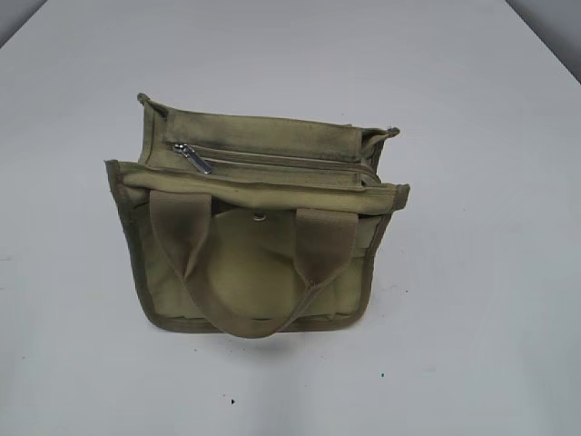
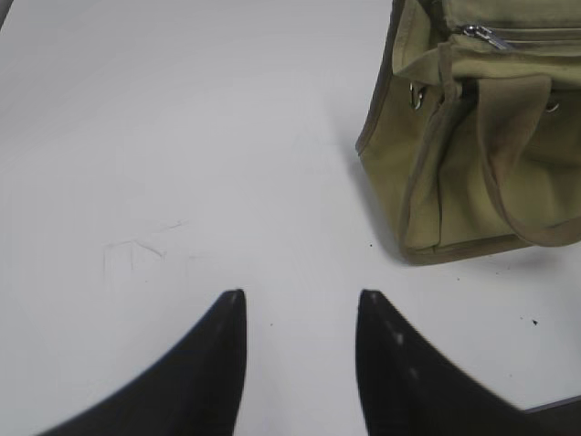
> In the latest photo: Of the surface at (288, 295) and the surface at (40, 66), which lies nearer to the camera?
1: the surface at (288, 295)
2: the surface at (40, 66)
1: the surface at (288, 295)
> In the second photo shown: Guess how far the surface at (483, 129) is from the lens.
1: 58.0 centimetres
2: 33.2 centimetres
2: 33.2 centimetres
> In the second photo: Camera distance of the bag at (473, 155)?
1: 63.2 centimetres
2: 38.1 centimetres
2: 38.1 centimetres
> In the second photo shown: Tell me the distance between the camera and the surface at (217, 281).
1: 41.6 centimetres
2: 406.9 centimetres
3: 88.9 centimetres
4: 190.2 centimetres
1: 41.6 centimetres
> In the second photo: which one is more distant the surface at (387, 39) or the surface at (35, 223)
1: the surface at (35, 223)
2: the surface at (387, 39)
1: the surface at (35, 223)
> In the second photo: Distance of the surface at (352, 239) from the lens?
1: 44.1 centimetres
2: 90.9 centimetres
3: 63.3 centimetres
1: 44.1 centimetres
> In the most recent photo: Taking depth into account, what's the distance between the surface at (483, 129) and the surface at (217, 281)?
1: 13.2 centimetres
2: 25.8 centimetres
2: 25.8 centimetres
